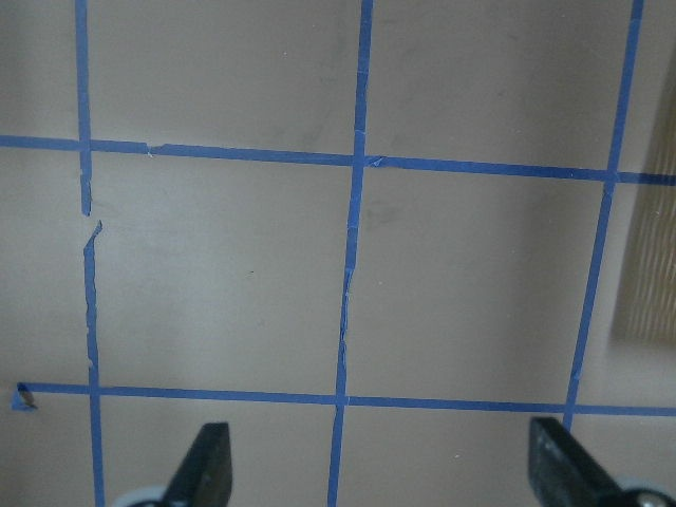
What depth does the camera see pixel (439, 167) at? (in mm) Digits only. 449
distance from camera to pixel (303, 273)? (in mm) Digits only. 466
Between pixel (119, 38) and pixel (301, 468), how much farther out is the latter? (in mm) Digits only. 92
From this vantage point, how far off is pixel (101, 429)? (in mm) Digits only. 494
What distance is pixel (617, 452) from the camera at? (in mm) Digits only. 518
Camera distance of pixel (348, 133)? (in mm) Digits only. 441
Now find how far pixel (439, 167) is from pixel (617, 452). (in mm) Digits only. 360
